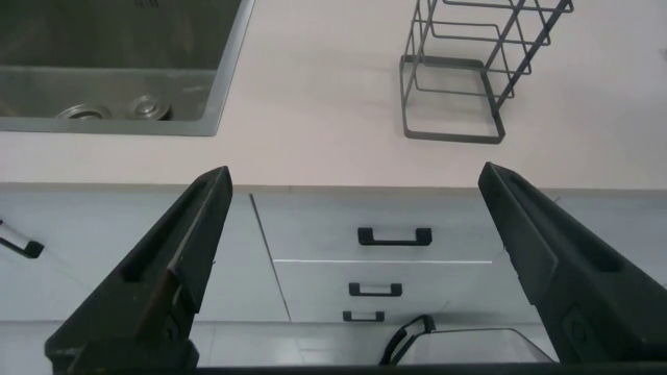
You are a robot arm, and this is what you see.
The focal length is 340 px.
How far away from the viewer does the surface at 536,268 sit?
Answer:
0.092 m
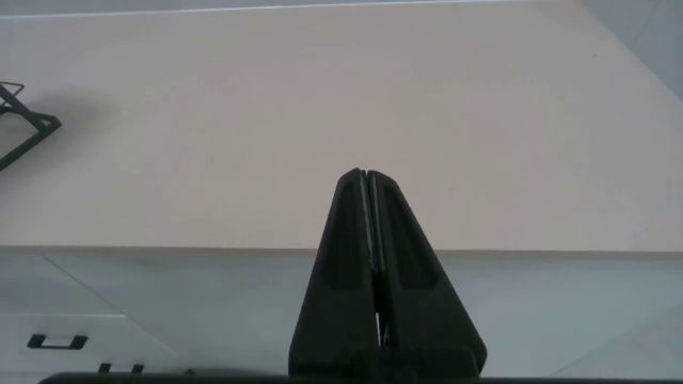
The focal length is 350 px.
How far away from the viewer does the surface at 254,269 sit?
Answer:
0.400 m
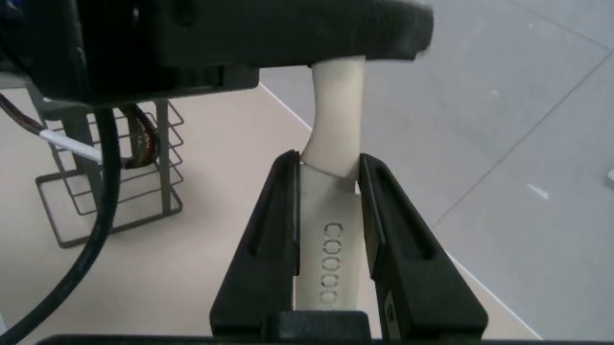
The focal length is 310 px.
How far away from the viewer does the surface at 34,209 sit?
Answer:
0.412 m
